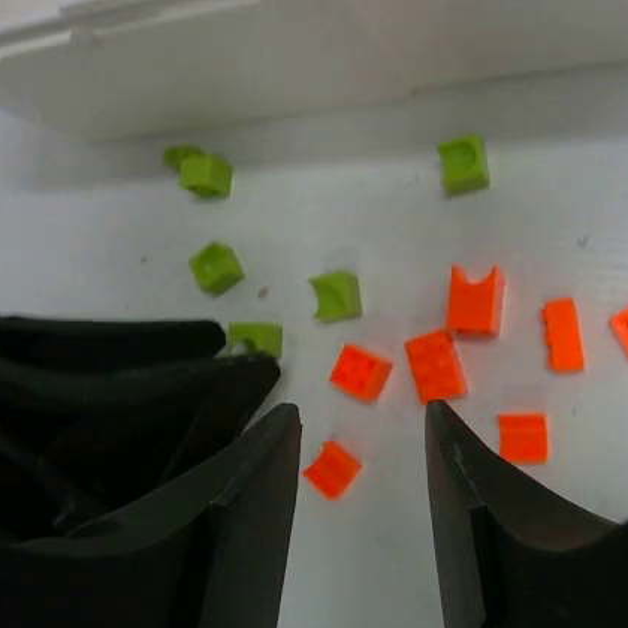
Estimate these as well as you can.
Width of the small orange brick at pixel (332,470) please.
around 0.7in
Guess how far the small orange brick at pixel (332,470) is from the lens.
around 8.8in
